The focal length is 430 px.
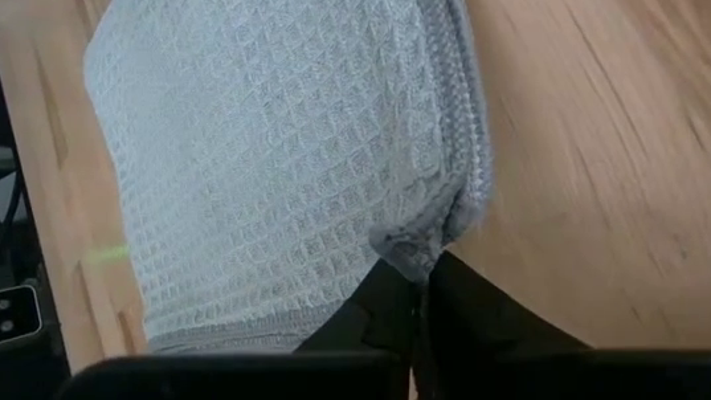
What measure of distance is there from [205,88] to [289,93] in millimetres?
49

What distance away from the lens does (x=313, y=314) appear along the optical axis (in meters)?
0.132

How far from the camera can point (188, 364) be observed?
3.6 centimetres

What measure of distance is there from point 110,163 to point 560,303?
249 millimetres

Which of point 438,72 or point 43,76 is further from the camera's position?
point 43,76

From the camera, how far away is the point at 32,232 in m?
0.402

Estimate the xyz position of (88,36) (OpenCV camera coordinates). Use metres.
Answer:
(-0.162, -0.099, 0.264)

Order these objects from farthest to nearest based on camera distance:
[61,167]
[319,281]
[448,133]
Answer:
[61,167], [319,281], [448,133]

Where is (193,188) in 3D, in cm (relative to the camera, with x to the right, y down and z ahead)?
(-6.5, -0.5, 17.7)

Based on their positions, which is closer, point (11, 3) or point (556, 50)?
point (556, 50)

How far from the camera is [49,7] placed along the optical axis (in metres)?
0.316

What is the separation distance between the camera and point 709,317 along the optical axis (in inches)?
2.71

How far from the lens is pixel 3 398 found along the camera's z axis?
0.362 meters

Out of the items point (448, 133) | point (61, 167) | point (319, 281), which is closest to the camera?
point (448, 133)

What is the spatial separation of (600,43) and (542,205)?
32 millimetres

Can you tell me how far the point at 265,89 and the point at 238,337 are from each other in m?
0.090

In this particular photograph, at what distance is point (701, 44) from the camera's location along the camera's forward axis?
64 millimetres

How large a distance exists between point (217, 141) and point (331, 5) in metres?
0.070

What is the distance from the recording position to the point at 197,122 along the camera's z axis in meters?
0.170

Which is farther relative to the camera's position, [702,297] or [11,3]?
[11,3]

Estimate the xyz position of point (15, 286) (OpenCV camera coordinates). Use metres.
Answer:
(-0.284, 0.072, 0.372)

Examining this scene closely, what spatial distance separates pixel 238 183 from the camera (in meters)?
0.154

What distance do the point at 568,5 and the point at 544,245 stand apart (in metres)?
0.046
